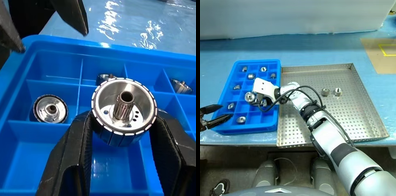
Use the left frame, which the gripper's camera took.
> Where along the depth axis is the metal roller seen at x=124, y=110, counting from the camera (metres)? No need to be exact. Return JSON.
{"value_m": 0.08}
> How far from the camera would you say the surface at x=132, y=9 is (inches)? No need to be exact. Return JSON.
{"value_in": 19}
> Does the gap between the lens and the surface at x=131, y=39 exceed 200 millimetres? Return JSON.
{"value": true}
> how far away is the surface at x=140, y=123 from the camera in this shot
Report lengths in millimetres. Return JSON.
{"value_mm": 86}
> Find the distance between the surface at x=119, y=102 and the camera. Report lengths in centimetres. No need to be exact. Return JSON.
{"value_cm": 8}
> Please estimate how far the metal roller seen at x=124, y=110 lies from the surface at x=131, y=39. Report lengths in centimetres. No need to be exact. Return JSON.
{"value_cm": 30}
